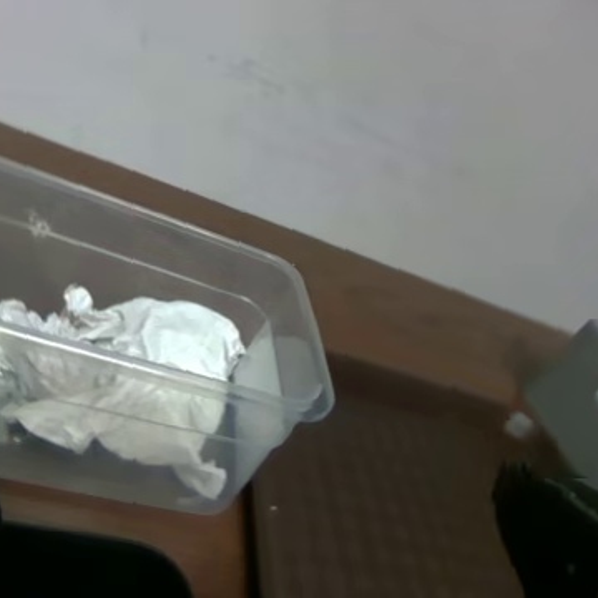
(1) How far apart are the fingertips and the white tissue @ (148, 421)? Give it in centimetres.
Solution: Around 14.4 cm to the white tissue @ (148, 421).
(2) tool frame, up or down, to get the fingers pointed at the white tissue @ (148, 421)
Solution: You'd move down.
